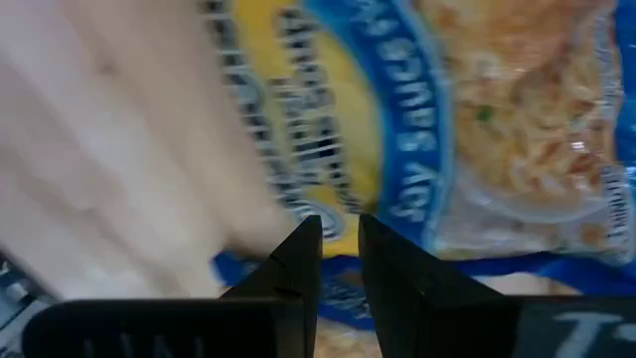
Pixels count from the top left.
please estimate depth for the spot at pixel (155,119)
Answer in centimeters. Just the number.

15.6

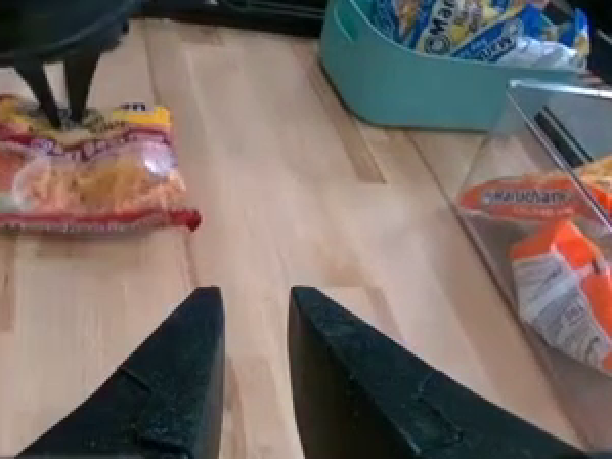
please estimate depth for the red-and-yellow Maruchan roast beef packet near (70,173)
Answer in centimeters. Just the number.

35.5

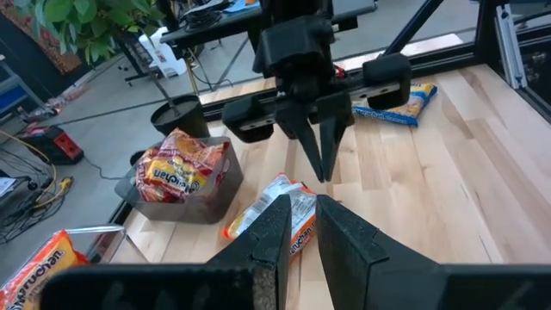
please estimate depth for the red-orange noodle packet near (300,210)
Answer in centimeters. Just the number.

39.1

